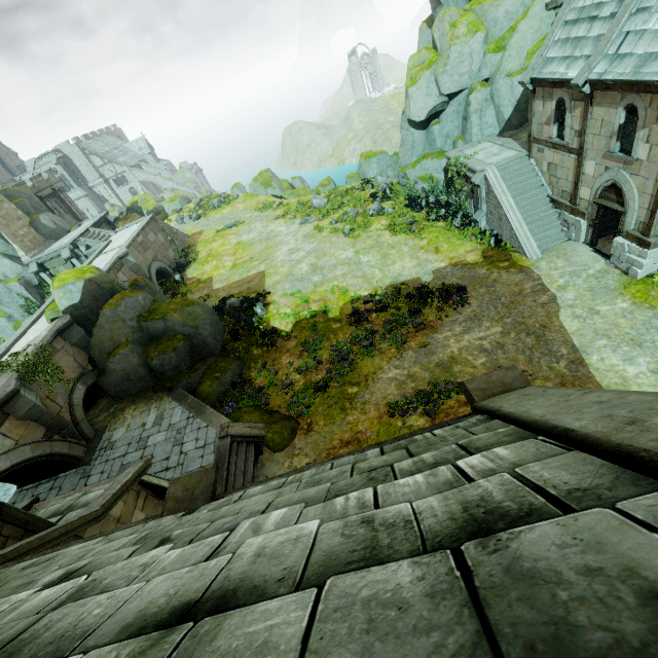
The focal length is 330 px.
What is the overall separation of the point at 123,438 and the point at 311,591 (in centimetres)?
1943

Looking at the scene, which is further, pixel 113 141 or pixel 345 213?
pixel 113 141

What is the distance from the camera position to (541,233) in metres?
18.4

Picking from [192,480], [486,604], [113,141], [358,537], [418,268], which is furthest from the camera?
[113,141]

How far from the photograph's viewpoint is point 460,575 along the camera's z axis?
1.38 meters

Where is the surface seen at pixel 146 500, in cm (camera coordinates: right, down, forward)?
(-535, 502, 964)

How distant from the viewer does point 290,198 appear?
38.2m

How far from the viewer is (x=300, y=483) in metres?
4.08

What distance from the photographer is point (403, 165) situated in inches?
1146

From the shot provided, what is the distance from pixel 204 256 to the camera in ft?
109

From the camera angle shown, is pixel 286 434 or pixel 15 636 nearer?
pixel 15 636

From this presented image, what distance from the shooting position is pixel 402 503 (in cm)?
240

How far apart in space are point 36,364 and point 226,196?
35135mm

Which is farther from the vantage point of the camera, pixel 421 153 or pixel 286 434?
pixel 421 153

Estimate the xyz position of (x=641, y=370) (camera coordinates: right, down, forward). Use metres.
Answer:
(11.33, 1.51, 11.95)

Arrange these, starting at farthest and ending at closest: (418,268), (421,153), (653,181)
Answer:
(421,153) → (418,268) → (653,181)

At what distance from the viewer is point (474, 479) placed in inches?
92.6

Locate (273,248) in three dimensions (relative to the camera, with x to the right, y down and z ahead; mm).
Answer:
(-4765, -6991, 28500)

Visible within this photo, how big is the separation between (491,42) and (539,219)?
41.7 feet

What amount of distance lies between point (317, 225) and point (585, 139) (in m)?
18.2

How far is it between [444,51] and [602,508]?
28.8m

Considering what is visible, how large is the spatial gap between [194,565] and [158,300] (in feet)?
67.5

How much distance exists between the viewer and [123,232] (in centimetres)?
3183
